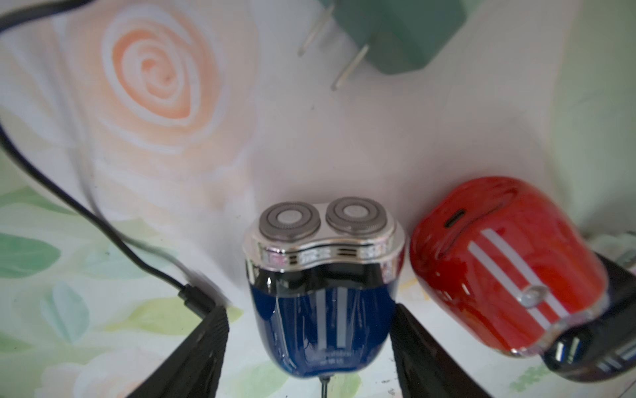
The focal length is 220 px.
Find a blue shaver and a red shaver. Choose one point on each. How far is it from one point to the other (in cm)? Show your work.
Blue shaver: pixel (325, 253), depth ≈ 6.9 cm
Red shaver: pixel (506, 266), depth ≈ 7.8 cm
Gap across the image ≈ 6.5 cm
Depth gap = 7.8 - 6.9 = 0.9 cm
Total distance = √(gap across the image² + depth gap²) = √(6.5² + 0.9²) = 6.6 cm
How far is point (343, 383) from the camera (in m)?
0.143
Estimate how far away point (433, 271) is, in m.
0.090
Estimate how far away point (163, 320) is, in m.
0.111
